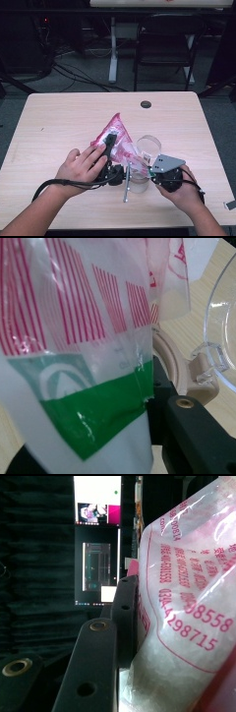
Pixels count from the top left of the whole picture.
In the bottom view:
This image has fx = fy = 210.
The distance from the camera to the bag near (213, 609) comes out to 0.06 meters.
Looking at the surface at (15, 647) and the surface at (78, 489), the one further back is the surface at (15, 647).
In camera coordinates, the surface at (206, 696) has a depth of 0.06 meters.
The surface at (29, 620) lies at roughly 2.50 meters from the camera.
The surface at (157, 513) appears at a camera distance of 1.23 meters.
The Euclidean distance from the bag near (213, 609) to the surface at (15, 647) measures 2.82 meters.
The surface at (71, 571) is at a depth of 2.37 meters.
The depth of the surface at (190, 630) is 0.06 meters.
